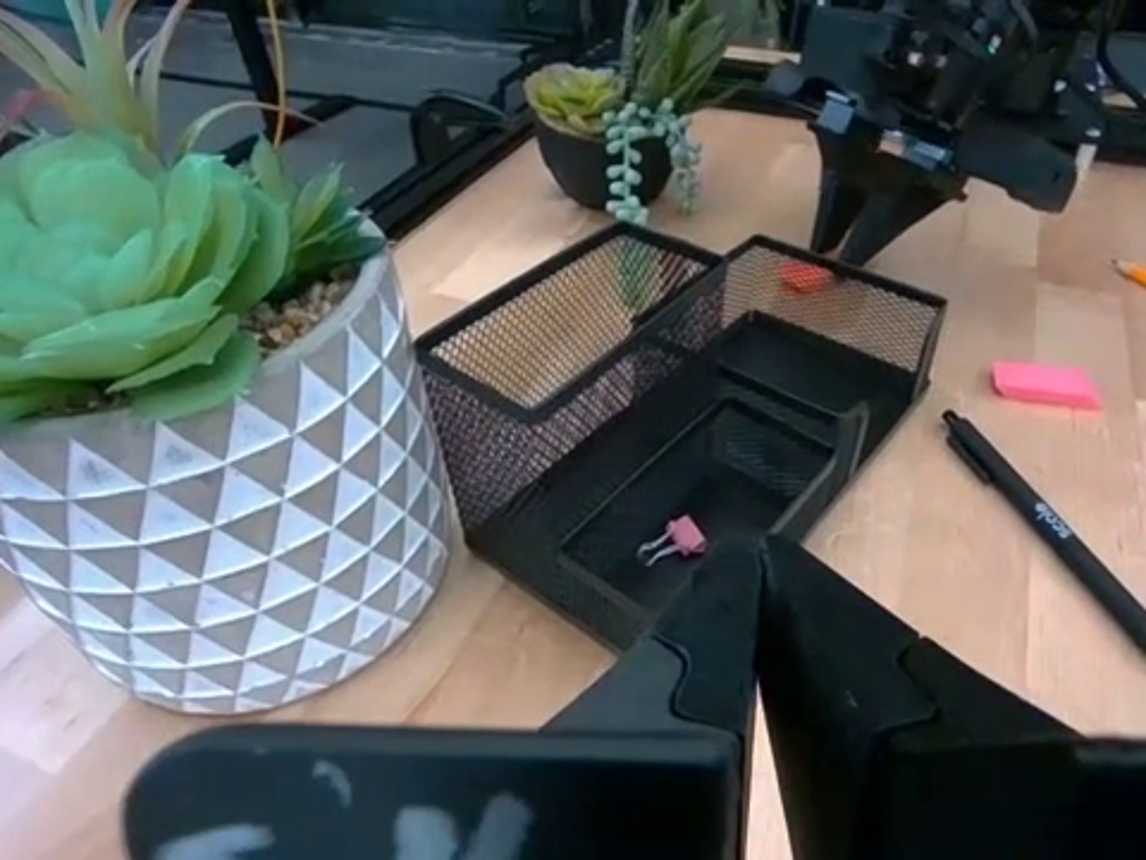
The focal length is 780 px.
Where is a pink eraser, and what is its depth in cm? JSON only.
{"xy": [1032, 383], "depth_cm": 37.3}
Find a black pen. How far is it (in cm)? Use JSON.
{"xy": [992, 467], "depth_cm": 32.9}
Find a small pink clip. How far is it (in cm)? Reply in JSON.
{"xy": [684, 538], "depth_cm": 29.7}
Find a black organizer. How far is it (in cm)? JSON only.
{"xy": [672, 381], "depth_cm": 32.0}
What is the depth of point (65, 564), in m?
0.194
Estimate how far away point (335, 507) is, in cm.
21.7
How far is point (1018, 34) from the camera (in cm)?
36.5
